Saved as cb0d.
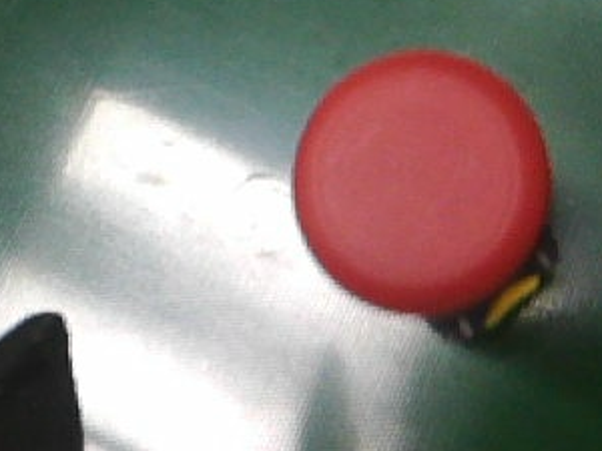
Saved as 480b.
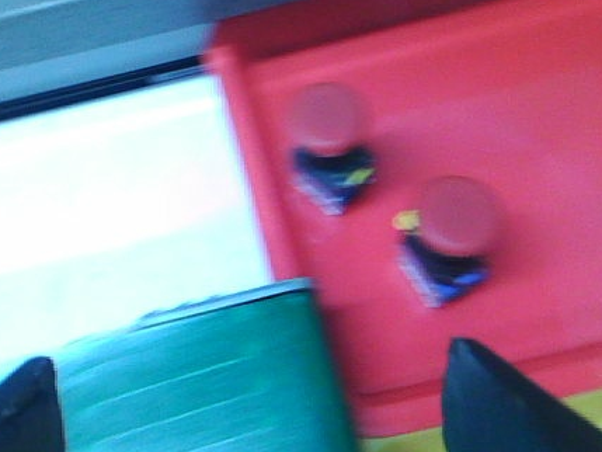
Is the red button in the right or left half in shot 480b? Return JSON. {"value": "right"}
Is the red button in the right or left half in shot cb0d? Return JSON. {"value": "right"}
